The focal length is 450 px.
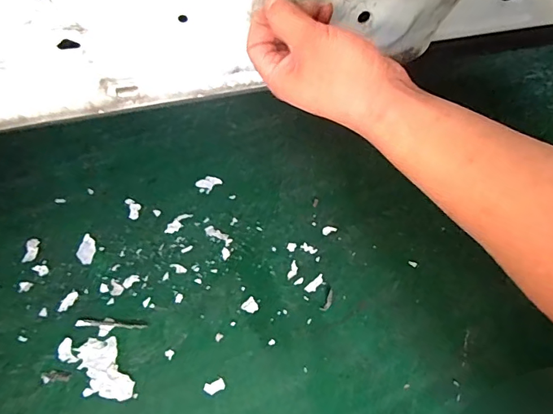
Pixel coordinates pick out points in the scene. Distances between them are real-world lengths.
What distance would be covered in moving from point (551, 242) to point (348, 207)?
52.6cm

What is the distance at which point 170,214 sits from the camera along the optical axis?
79.5 centimetres

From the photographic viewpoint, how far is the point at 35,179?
86.5 cm

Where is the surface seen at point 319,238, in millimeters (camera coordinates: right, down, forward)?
(73, 52, 747)

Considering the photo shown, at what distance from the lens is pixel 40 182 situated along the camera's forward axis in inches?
33.82

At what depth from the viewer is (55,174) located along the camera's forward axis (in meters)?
0.872

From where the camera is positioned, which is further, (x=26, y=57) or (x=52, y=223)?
(x=52, y=223)

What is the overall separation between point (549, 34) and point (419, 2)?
0.273 metres

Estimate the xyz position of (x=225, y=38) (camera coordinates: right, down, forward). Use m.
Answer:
(-0.048, -0.160, 0.432)

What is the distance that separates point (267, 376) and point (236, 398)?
48 millimetres

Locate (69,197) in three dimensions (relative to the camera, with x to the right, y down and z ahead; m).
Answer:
(-0.368, -0.017, 0.831)

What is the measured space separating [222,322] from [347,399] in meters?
0.205

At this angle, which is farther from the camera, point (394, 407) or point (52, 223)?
point (52, 223)

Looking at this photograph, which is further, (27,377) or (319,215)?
(319,215)

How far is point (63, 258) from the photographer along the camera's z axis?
74.9 cm

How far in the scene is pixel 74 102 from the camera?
460 millimetres

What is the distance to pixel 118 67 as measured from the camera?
43.8cm

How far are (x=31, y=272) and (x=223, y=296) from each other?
1.015 feet

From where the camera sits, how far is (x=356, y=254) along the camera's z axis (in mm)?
724

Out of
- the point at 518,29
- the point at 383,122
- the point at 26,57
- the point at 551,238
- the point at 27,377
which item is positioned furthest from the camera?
the point at 27,377

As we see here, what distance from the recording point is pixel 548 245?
0.257 metres

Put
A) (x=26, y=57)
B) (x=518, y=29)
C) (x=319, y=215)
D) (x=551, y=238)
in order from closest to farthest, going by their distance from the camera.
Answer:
(x=551, y=238)
(x=26, y=57)
(x=518, y=29)
(x=319, y=215)

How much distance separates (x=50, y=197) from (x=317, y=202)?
18.69 inches
